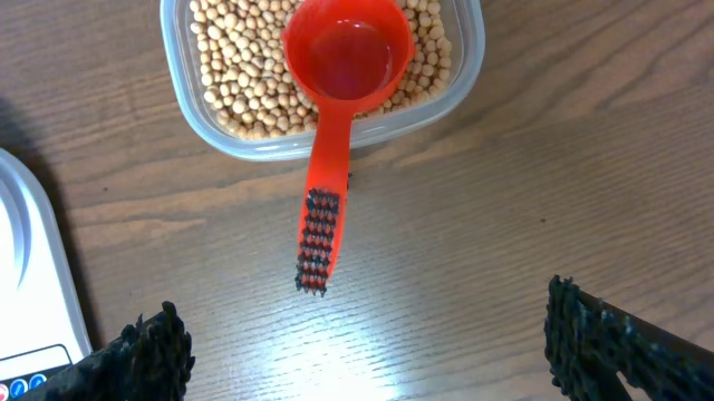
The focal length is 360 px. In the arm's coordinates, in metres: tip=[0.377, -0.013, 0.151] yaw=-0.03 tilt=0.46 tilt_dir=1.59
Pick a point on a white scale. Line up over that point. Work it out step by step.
White scale: pixel (42, 332)
Spot straight below the gripper: (359, 256)
Offset right in the picture ~ -0.212 m
Offset up in the picture ~ -0.052 m
Picture right, in the arm's axes = (cos(yaw), sin(yaw)) = (cos(-0.03), sin(-0.03)) = (1.000, -0.030)
Picture up, in the arm's axes = (-sin(yaw), cos(yaw)) = (0.030, 1.000)
Move = offset right * picture right + offset up * picture up = -0.212 * (1.000, -0.030) + (-0.052) * (0.030, 1.000) = (-0.214, -0.046) m
Goal = tip + move = (0.377, -0.013) + (-0.214, -0.046) = (0.163, -0.059) m
Distance to move = sqrt((-0.214)**2 + (-0.046)**2) = 0.219 m
Lined up before the move (within 0.02 m)? 0.219 >= 0.02, so no
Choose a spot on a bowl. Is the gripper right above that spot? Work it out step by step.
Bowl: pixel (375, 129)
Spot straight below the gripper: (359, 256)
Offset right in the picture ~ 0.009 m
Offset up in the picture ~ 0.073 m
Picture right, in the arm's axes = (cos(yaw), sin(yaw)) = (cos(-0.03), sin(-0.03)) = (1.000, -0.030)
Picture up, in the arm's axes = (-sin(yaw), cos(yaw)) = (0.030, 1.000)
Move = offset right * picture right + offset up * picture up = 0.009 * (1.000, -0.030) + 0.073 * (0.030, 1.000) = (0.011, 0.073) m
Goal = tip + move = (0.377, -0.013) + (0.011, 0.073) = (0.388, 0.060) m
Distance to move = sqrt(0.011**2 + 0.073**2) = 0.074 m
Lined up (within 0.02 m)? 0.074 >= 0.02, so no
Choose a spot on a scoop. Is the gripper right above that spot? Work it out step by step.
Scoop: pixel (348, 42)
Spot straight below the gripper: (359, 256)
Offset right in the picture ~ -0.006 m
Offset up in the picture ~ 0.127 m
Picture right, in the arm's axes = (cos(yaw), sin(yaw)) = (cos(-0.03), sin(-0.03)) = (1.000, -0.030)
Picture up, in the arm's axes = (-sin(yaw), cos(yaw)) = (0.030, 1.000)
Move = offset right * picture right + offset up * picture up = -0.006 * (1.000, -0.030) + 0.127 * (0.030, 1.000) = (-0.002, 0.127) m
Goal = tip + move = (0.377, -0.013) + (-0.002, 0.127) = (0.375, 0.114) m
Distance to move = sqrt((-0.002)**2 + 0.127**2) = 0.127 m
Lined up (within 0.02 m)? 0.127 >= 0.02, so no
